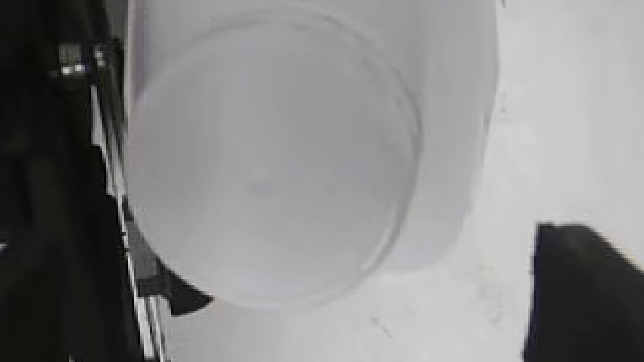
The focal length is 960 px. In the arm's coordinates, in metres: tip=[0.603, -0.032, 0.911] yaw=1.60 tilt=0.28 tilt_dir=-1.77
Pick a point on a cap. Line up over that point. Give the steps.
Cap: pixel (276, 154)
Spot straight below the gripper: (309, 279)
Error right in the picture ≈ -0.005 m
Error up in the picture ≈ 0.016 m
Picture right, in the arm's axes = (cos(yaw), sin(yaw)) = (cos(1.60), sin(1.60)) = (-0.029, 1.000)
Picture up, in the arm's axes = (-sin(yaw), cos(yaw)) = (-1.000, -0.029)
Move = error right × picture right + error up × picture up = -0.005 × (-0.029, 1.000) + 0.016 × (-1.000, -0.029) = (-0.016, -0.005) m
New position = tip + move = (0.603, -0.032) + (-0.016, -0.005) = (0.587, -0.037) m
Distance to move = √((-0.016)² + (-0.005)²) = 0.017 m
Lined up before the move (within 0.02 m)? 0.017 < 0.02, so yes
